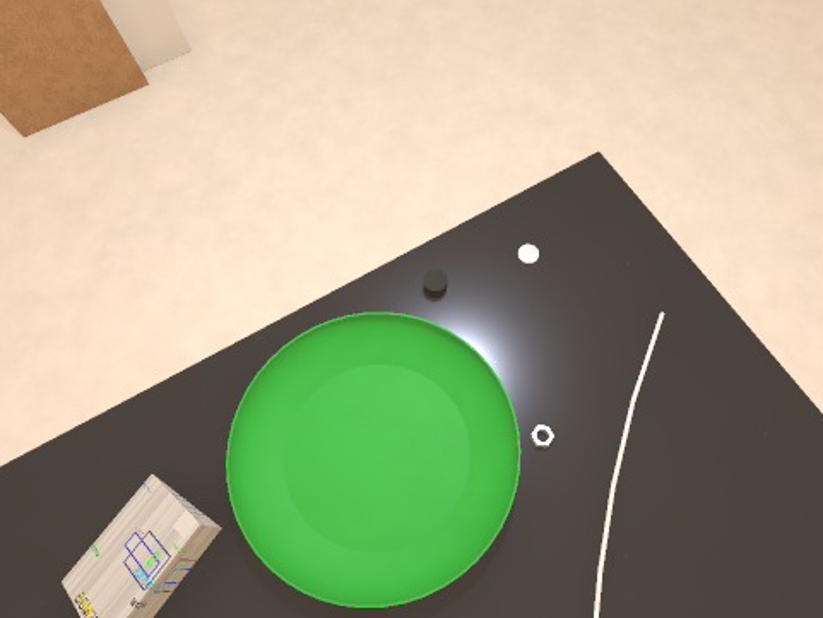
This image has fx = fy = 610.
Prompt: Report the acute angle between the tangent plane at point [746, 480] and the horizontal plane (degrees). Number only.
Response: 0

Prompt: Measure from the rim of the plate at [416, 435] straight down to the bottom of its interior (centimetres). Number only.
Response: 2.8

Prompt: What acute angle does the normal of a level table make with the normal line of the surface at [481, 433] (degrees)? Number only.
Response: 23

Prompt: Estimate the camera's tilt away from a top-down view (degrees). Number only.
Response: 24

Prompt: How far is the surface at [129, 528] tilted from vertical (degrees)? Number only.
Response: 58

